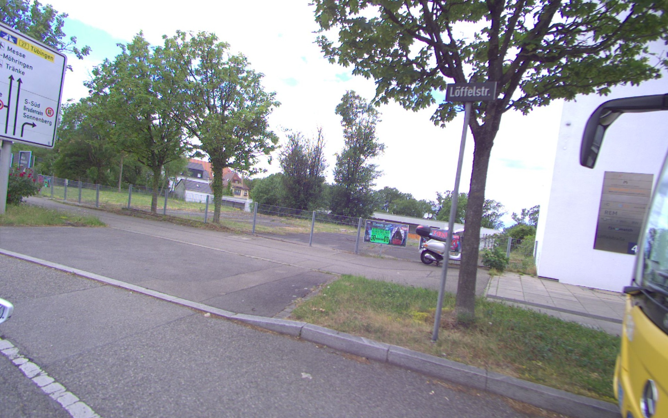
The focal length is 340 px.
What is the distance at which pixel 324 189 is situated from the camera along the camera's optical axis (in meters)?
40.2

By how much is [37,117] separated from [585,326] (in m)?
14.4

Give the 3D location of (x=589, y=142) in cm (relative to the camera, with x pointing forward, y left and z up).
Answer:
(301, -223, 64)

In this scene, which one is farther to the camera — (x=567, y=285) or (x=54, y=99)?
(x=54, y=99)

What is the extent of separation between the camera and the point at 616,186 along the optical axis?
892cm

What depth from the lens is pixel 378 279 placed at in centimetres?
667

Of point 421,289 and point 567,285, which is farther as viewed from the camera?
point 567,285

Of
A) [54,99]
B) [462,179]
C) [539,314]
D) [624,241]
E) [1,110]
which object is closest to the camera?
[462,179]

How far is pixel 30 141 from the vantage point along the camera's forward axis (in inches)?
415

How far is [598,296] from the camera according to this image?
25.5 feet

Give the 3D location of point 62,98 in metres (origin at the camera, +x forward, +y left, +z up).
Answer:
(12.99, 10.32, 4.37)

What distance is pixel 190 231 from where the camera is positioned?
12.0m

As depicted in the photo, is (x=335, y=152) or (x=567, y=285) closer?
(x=567, y=285)

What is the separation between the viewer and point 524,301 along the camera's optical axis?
256 inches

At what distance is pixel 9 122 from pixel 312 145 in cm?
3302

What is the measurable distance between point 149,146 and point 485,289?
1570 centimetres

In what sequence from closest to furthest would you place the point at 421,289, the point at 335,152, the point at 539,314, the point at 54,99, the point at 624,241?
the point at 539,314 < the point at 421,289 < the point at 624,241 < the point at 54,99 < the point at 335,152

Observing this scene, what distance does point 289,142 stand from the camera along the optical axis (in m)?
39.8

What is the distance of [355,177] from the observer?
36960 millimetres

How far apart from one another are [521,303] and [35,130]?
46.2ft

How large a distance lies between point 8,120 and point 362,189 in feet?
101

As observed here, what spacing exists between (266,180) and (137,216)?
31707 millimetres

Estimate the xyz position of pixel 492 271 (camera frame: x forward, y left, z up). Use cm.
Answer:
(979, -447, -145)
